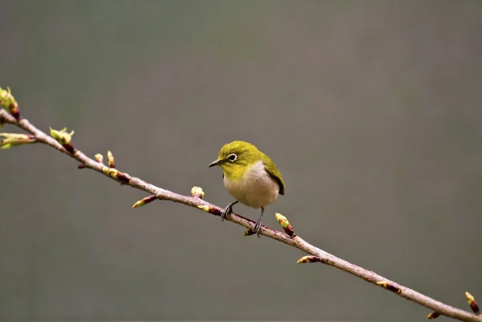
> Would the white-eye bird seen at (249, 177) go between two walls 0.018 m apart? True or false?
false
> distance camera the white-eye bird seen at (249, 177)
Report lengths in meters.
around 0.479 m
